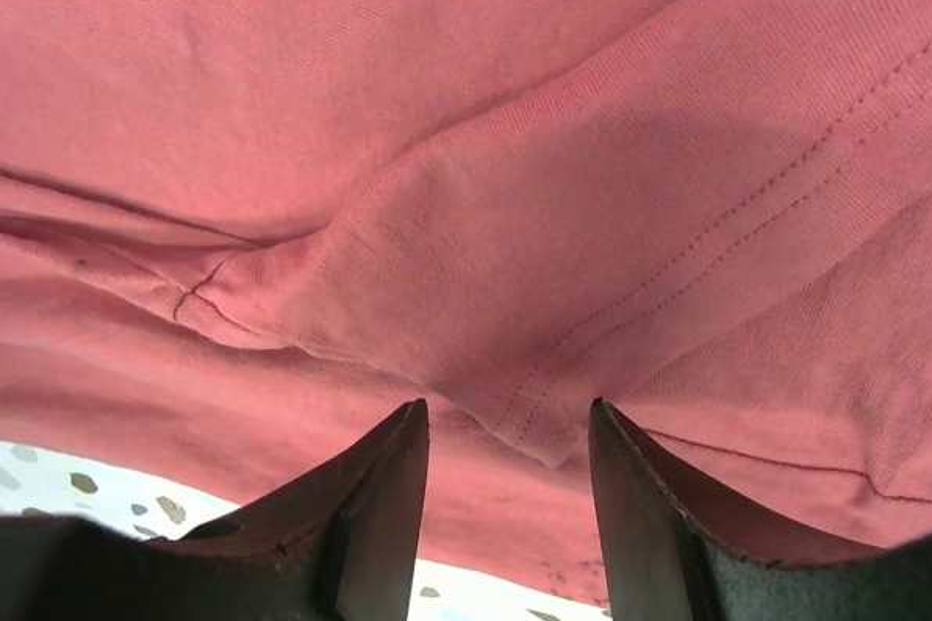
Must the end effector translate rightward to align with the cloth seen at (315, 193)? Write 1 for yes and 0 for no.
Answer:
0
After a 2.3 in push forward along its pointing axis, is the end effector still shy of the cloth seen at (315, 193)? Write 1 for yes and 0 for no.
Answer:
0
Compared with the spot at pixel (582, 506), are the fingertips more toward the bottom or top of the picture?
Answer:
top
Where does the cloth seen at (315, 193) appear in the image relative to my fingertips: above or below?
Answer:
above
